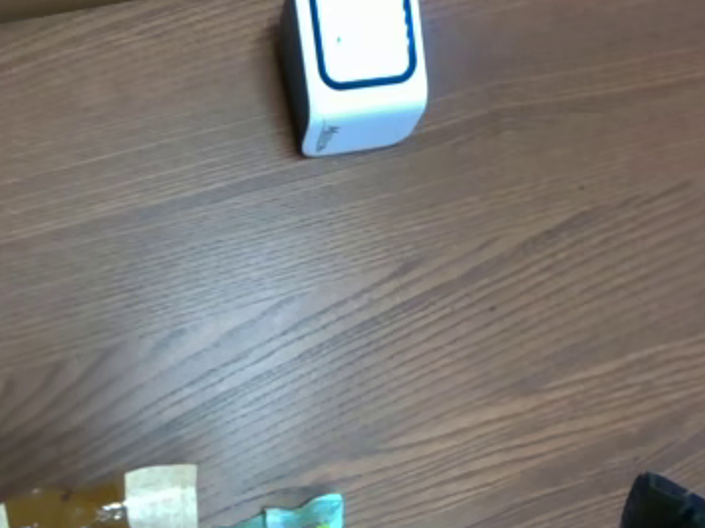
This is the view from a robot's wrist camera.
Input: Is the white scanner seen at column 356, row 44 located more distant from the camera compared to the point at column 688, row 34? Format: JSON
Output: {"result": false}
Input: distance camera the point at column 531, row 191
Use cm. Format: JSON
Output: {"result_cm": 55.1}
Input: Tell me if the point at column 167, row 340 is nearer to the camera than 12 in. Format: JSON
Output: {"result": false}
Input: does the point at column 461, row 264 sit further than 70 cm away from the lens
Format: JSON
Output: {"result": false}
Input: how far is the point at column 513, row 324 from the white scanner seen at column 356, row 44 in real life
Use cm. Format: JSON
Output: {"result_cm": 24.1}
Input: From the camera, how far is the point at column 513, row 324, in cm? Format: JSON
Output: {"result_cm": 51.7}
